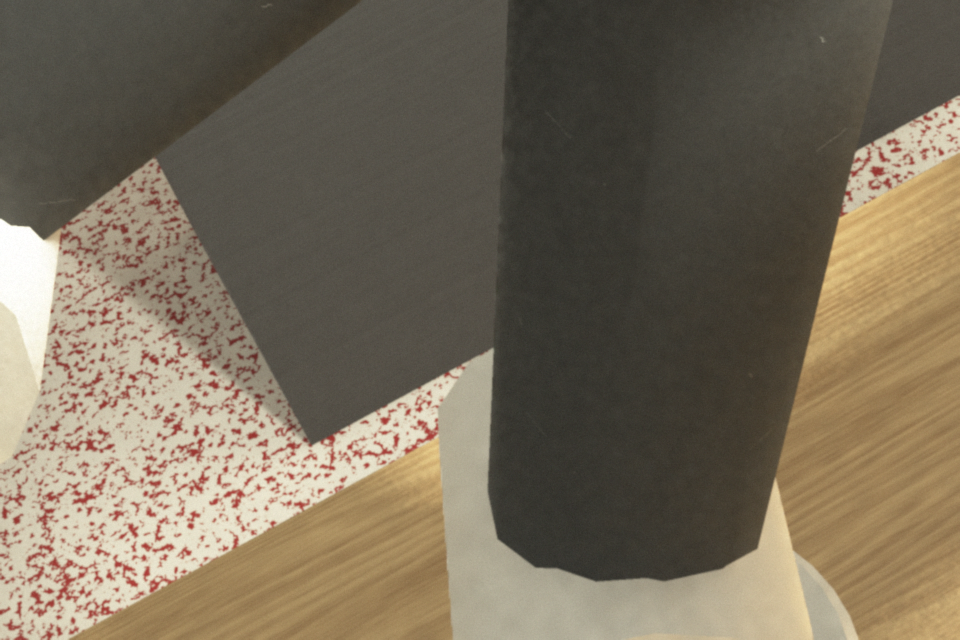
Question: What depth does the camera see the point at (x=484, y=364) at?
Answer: It's roughly 0.55 m from the lens.

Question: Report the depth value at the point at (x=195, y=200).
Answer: I'd say 1.33 m.

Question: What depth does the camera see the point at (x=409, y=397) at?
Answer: About 1.57 m from the camera.

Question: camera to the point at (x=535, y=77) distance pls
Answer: That's 0.37 m.

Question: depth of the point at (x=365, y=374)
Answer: 1.53 m or so.

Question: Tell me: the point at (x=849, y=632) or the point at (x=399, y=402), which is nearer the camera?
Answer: Going with the point at (x=849, y=632).

